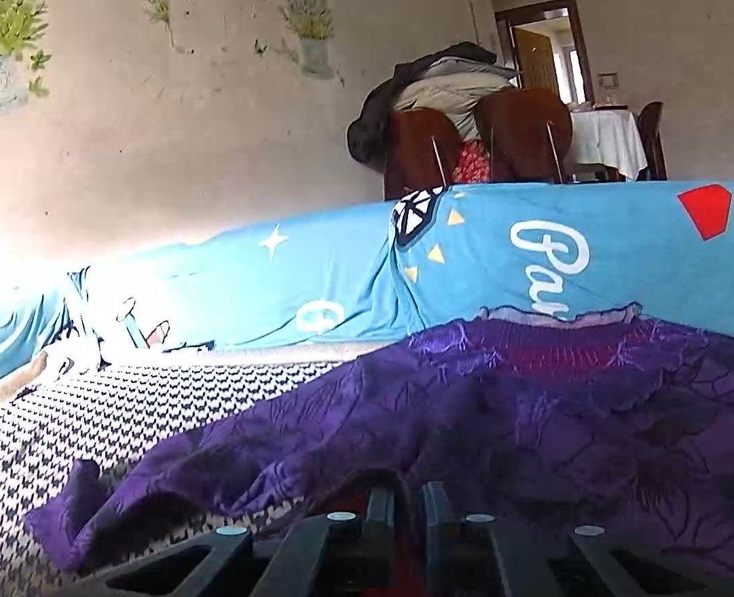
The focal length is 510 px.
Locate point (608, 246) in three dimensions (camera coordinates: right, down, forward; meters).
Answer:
(0.244, -0.060, 0.475)

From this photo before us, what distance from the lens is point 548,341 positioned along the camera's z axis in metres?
0.453

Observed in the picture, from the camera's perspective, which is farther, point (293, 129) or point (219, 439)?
point (293, 129)

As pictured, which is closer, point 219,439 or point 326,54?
point 219,439

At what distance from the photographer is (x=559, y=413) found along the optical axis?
35.9cm

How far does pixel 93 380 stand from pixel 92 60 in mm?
1016

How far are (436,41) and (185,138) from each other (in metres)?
1.694

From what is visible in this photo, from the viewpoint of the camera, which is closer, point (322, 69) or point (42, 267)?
point (42, 267)

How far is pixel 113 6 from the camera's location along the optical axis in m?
1.219

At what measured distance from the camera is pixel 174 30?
54.68 inches

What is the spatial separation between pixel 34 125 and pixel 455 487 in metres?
1.372

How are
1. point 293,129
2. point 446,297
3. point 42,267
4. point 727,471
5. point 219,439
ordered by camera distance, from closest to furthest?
point 727,471
point 219,439
point 446,297
point 42,267
point 293,129

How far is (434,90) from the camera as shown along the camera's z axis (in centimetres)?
172.8

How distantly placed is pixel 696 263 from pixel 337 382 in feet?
1.255

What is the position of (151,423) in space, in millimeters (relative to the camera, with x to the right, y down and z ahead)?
(-254, 138, 541)

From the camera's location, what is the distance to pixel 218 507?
336 mm

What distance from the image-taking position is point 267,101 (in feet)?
5.549

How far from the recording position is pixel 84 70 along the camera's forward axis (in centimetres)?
118.1

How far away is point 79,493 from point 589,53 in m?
4.426

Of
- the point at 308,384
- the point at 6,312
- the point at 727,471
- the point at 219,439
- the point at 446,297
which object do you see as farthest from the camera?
the point at 6,312

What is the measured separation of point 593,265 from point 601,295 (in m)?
0.033

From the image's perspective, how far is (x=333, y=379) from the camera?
49.6cm

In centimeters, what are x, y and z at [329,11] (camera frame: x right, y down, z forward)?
(-17.6, -123.0, 191.0)
